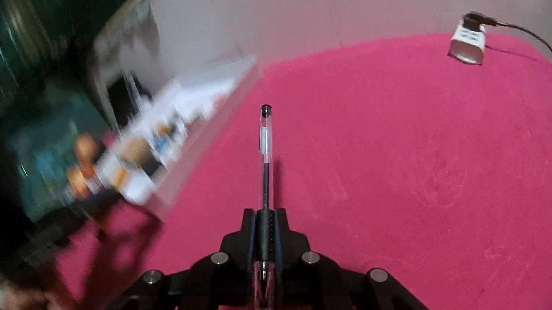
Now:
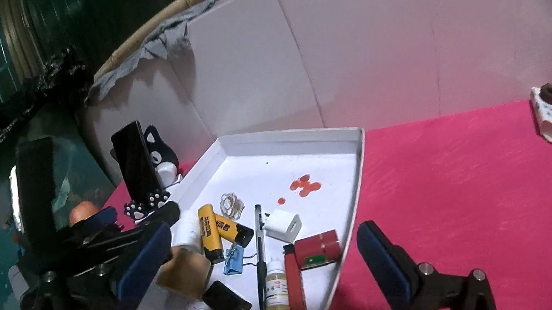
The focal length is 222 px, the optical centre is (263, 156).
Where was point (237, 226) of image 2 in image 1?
[171, 127]
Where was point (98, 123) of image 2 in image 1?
[98, 79]
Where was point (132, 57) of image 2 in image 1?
[118, 30]
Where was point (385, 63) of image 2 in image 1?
[278, 9]
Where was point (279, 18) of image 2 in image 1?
out of view
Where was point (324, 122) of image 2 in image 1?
[243, 57]
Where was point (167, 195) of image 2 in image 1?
[139, 118]
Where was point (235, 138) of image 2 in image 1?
[187, 76]
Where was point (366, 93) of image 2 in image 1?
[268, 33]
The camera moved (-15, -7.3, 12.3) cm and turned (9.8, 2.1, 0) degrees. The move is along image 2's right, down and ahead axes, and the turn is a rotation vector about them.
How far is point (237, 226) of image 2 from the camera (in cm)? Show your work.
In image 1: (171, 127)
Lens distortion: too large to triangulate
Depth by eye ≈ 25.1 cm
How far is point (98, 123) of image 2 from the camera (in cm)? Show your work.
In image 1: (98, 79)
Lens distortion: too large to triangulate
Depth by eye ≈ 44.0 cm
